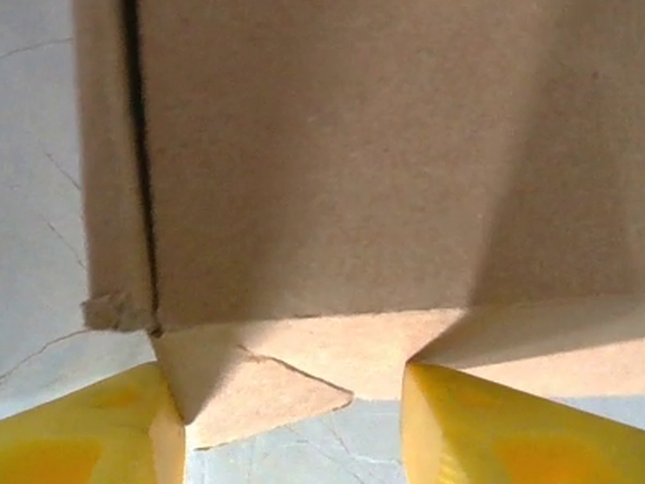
Given the wrist camera frame, should the end effector be moved up or down to point directly at the cardboard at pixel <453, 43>? Answer: Up.
Which way should the end effector shift to line up with the cardboard, left or right? Answer: Right.
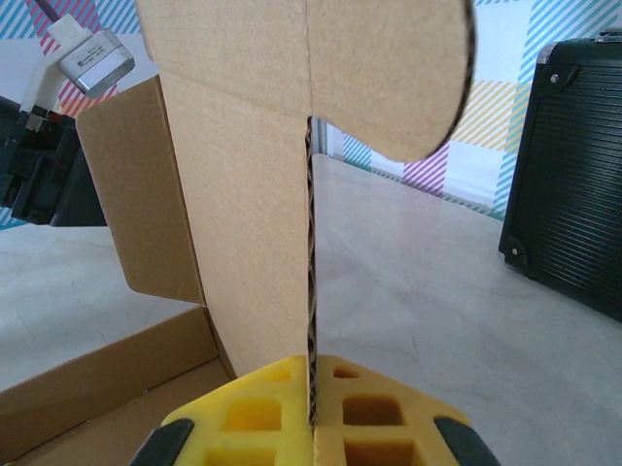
Given the wrist camera frame, should the end effector be moved up or down to point directly at the cardboard at pixel <100, 381>? Answer: Down.
Which way should the end effector shift to line up with the cardboard at pixel <100, 381>, left or right? Answer: Left.
